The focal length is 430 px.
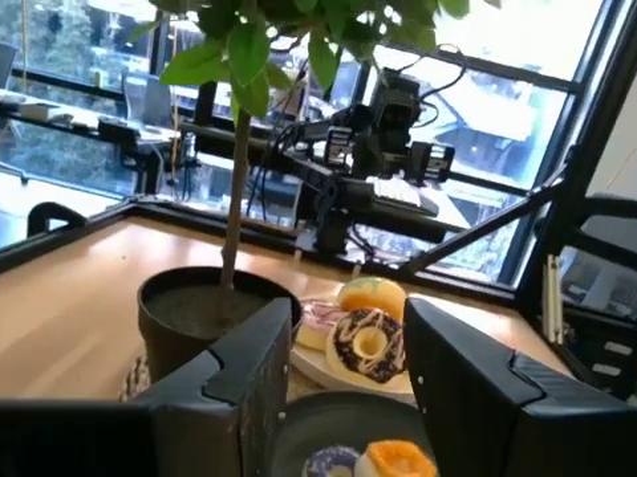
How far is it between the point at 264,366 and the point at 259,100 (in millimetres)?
171

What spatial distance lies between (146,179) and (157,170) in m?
0.119

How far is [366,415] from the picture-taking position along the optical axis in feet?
1.034

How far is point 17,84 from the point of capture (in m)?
3.330

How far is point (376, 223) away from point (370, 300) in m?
0.566

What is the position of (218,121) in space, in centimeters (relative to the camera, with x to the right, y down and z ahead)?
(-28.3, -33.1, 121.0)

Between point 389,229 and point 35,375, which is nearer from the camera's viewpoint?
point 35,375

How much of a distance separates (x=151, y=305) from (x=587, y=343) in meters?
0.785

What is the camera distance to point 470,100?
10.115 ft

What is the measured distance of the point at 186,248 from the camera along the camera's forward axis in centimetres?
69.0

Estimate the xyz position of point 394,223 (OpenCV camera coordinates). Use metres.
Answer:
(0.183, -0.036, 1.038)

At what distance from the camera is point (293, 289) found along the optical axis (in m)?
0.627

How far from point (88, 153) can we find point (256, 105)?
12.093 feet

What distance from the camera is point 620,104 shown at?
0.694 m

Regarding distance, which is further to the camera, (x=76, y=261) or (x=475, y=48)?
(x=475, y=48)

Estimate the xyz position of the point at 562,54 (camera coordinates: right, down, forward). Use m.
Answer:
(1.636, -1.235, 2.901)

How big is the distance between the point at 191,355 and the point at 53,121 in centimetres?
212.0

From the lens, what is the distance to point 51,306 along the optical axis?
439 mm

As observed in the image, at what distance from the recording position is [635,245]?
81.5cm

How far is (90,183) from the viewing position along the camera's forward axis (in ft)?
11.303

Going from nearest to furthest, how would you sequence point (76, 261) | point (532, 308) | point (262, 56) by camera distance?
point (262, 56), point (76, 261), point (532, 308)

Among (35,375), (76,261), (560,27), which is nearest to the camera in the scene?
(35,375)
